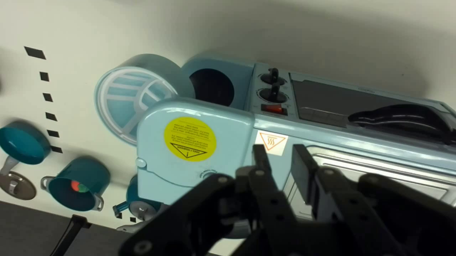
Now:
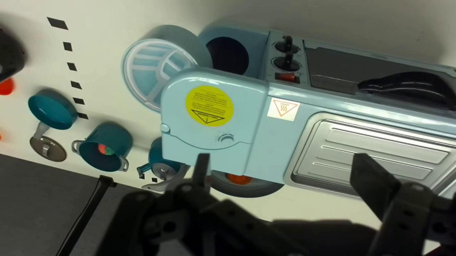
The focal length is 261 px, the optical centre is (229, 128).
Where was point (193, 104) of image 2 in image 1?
[173, 136]
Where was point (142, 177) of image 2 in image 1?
[119, 216]
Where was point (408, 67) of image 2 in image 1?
[396, 101]
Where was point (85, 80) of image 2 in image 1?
[61, 111]
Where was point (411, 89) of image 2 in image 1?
[404, 122]
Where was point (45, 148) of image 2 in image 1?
[12, 185]
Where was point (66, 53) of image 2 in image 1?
[42, 83]
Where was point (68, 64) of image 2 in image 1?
[44, 94]
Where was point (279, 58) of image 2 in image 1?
[265, 89]
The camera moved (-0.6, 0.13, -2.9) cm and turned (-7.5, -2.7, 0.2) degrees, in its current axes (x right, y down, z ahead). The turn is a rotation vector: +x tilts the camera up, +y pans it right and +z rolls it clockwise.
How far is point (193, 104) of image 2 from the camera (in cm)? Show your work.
In image 1: (173, 136)
Lens distortion: small
Corrected for the turn = (173, 136) rotated by (7.5, 2.7, -0.2) degrees = (186, 102)
Disparity in x = 186 - 193 = -7 px, too small to triangulate
Depth by eye ~ 34.5 cm
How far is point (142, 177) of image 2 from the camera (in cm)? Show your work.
In image 1: (119, 216)
Lens distortion: small
Corrected for the turn = (119, 216) rotated by (7.5, 2.7, -0.2) degrees = (137, 178)
Disparity in x = 137 - 142 = -5 px, too small to triangulate
Depth by eye ~ 81.7 cm
